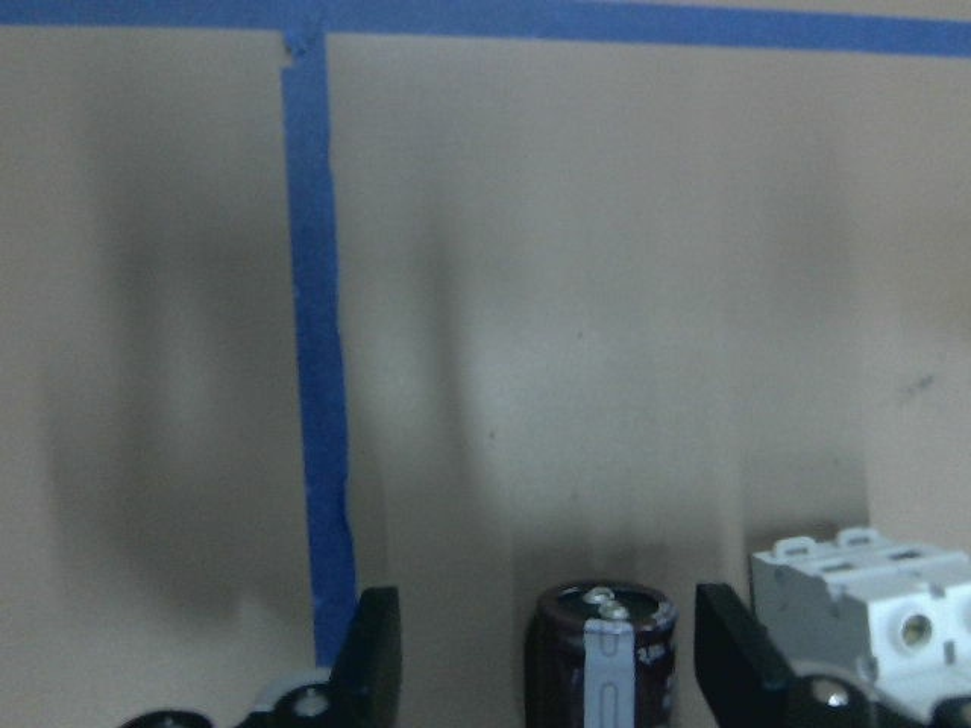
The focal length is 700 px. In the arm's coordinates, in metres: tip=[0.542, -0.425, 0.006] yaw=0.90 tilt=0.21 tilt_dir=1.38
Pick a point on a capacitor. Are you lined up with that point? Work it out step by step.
Capacitor: at (601, 636)
Where the gripper would land: (544, 618)
Error right in the picture ~ 0.007 m
Error up in the picture ~ 0.004 m
Picture right, in the arm's axes = (cos(yaw), sin(yaw)) = (cos(0.90), sin(0.90)) = (0.622, 0.783)
Picture up, in the arm's axes = (-sin(yaw), cos(yaw)) = (-0.783, 0.622)
Move = error right * picture right + error up * picture up = 0.007 * (0.622, 0.783) + 0.004 * (-0.783, 0.622) = (0.001, 0.008) m
Goal = tip + move = (0.542, -0.425) + (0.001, 0.008) = (0.543, -0.417) m
Length of the move = sqrt(0.001**2 + 0.008**2) = 0.008 m
Lined up (within 0.02 m)? 0.008 < 0.02, so yes
